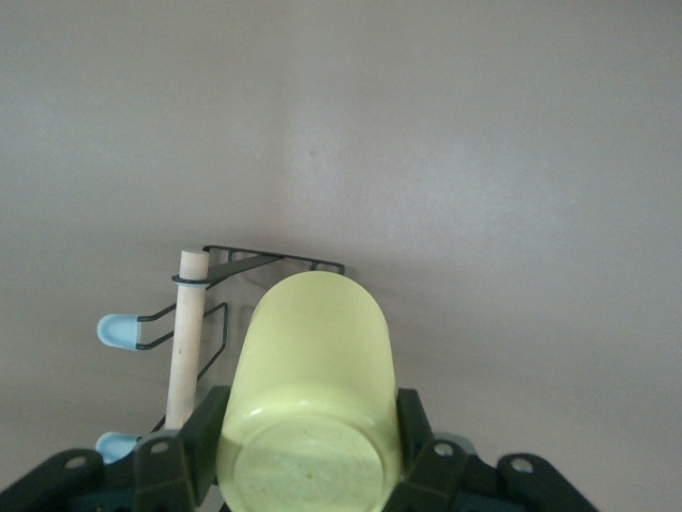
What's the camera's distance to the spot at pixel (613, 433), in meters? 0.366
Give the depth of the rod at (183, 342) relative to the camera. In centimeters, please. 21.6
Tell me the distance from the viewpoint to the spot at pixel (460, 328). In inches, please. 14.7
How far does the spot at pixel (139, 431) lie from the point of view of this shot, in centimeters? 41.1
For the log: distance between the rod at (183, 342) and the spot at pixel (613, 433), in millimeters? 376
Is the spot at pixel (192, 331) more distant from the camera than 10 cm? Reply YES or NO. YES
